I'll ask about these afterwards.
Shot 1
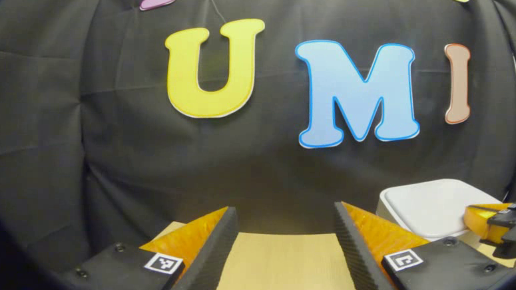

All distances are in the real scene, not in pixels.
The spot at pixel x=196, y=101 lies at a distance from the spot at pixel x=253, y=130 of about 21.5 cm.
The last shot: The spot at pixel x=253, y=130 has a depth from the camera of 64.1 cm.
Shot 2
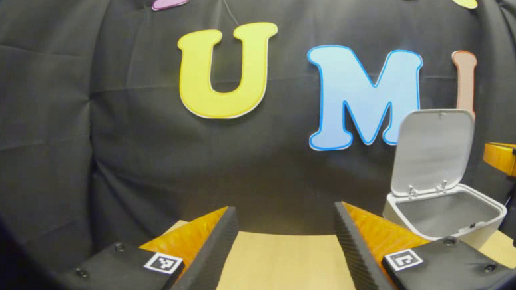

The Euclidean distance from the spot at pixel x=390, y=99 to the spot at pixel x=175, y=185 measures 82.2 cm.
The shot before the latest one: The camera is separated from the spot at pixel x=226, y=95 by 63.3 cm.
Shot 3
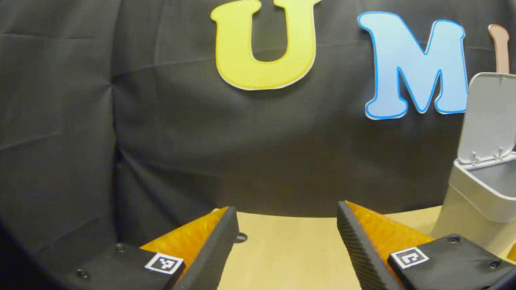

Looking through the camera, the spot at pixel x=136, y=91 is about 73.0 cm away.
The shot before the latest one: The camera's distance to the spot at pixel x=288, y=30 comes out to 59.0 cm.
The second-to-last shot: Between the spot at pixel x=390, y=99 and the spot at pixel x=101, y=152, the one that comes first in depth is the spot at pixel x=390, y=99.
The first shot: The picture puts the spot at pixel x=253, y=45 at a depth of 59.4 cm.
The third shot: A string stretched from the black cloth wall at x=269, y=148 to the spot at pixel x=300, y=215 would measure 29.3 cm.
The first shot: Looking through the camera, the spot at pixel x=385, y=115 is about 56.6 cm away.
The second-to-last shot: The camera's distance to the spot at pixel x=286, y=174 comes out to 66.6 cm.
